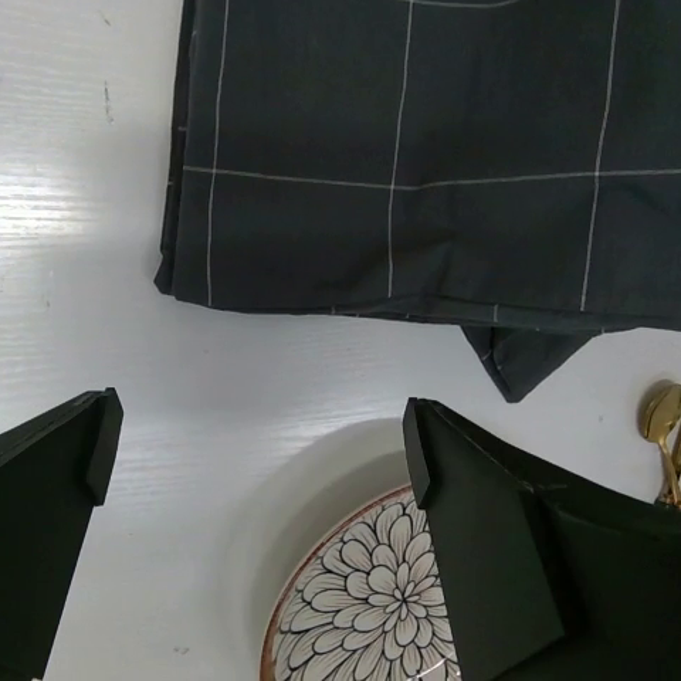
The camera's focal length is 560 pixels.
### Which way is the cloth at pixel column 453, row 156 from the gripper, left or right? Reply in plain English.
To reach the cloth at pixel column 453, row 156, the hand has to go right.

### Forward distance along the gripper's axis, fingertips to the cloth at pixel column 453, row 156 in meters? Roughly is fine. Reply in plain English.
Along the gripper's pointing direction, the cloth at pixel column 453, row 156 lies ahead of the fingertips by 0.17 metres.

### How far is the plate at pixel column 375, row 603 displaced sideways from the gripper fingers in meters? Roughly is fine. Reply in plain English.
Measured sideways from the fingers, the position of the plate at pixel column 375, row 603 is 0.07 metres right.

